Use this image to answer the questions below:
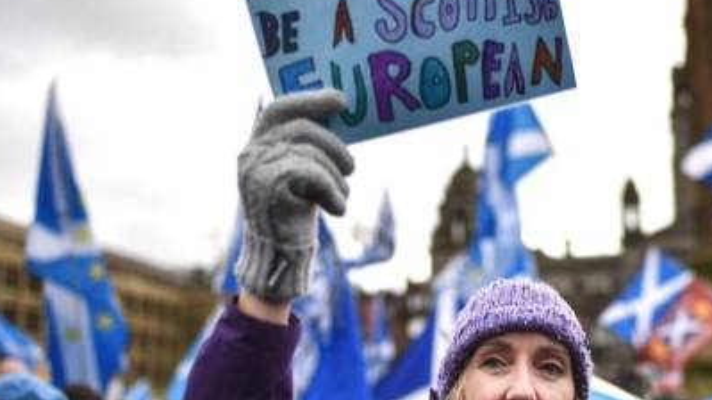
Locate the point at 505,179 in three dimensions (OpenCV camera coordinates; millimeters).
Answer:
(1537, -211, 10969)

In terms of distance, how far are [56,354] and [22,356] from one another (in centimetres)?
556

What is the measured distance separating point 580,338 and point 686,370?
15860 millimetres

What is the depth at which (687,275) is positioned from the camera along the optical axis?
14030 millimetres

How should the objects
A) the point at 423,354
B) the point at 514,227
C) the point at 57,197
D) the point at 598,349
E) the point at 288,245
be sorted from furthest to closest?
the point at 598,349 → the point at 514,227 → the point at 57,197 → the point at 423,354 → the point at 288,245

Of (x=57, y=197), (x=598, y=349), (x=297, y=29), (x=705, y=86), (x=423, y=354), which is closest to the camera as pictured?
(x=297, y=29)

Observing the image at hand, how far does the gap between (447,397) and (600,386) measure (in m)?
1.07

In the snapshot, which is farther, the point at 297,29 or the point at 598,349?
the point at 598,349

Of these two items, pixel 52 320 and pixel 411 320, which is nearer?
pixel 52 320

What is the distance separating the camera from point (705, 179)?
11523mm

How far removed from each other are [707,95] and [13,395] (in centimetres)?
2080

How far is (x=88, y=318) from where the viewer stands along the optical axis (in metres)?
8.70

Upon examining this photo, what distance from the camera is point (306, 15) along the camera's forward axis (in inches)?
82.9

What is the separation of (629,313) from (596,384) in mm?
11348

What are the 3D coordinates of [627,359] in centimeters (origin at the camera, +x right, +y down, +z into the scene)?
(1476, 871, 5765)

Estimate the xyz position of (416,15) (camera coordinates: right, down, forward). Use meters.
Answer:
(0.12, -0.38, 2.19)

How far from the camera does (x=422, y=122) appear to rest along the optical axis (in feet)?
7.03

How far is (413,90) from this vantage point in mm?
2146

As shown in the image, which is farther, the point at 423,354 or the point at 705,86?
the point at 705,86

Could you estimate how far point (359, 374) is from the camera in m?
7.57

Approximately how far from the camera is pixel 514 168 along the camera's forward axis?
10907 mm

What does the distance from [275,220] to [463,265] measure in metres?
10.1

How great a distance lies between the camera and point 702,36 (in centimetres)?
2311
